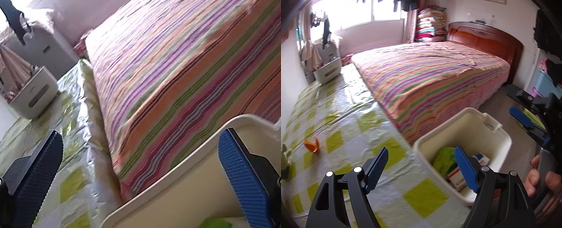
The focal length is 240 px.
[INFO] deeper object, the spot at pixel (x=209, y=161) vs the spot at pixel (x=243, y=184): the spot at pixel (x=209, y=161)
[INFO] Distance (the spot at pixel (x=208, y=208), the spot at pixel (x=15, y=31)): 7 feet
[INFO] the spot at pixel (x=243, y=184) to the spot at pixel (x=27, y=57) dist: 7 feet
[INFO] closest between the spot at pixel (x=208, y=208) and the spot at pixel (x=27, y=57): the spot at pixel (x=208, y=208)
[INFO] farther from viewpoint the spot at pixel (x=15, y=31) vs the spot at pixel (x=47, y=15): the spot at pixel (x=47, y=15)
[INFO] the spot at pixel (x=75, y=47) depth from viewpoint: 8 feet
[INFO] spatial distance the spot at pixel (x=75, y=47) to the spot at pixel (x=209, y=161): 8 feet
